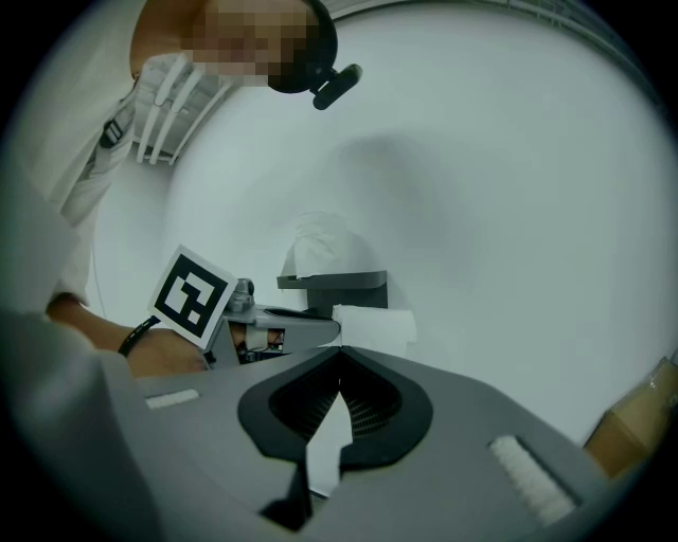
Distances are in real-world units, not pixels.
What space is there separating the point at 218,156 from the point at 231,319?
0.927 meters

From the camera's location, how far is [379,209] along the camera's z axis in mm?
281

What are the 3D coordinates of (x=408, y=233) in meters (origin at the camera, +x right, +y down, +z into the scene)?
(0.117, -0.060, 0.261)

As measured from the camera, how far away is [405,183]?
263 mm

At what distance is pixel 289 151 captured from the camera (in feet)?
1.234

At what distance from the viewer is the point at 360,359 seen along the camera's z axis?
8.0cm

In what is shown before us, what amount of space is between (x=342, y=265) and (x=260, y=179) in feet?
1.319

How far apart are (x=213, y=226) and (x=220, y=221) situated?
0.069 metres

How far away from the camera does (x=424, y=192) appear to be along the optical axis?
0.249 m

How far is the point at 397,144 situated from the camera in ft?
0.871

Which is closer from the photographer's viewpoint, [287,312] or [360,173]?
[287,312]

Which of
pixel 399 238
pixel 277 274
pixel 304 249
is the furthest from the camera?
pixel 277 274

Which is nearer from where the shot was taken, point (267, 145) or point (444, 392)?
point (444, 392)

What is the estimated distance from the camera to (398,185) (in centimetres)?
26.7

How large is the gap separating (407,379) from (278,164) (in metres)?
0.520

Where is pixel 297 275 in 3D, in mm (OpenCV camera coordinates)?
(-68, 12, 245)

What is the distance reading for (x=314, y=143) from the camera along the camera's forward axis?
13.55 inches
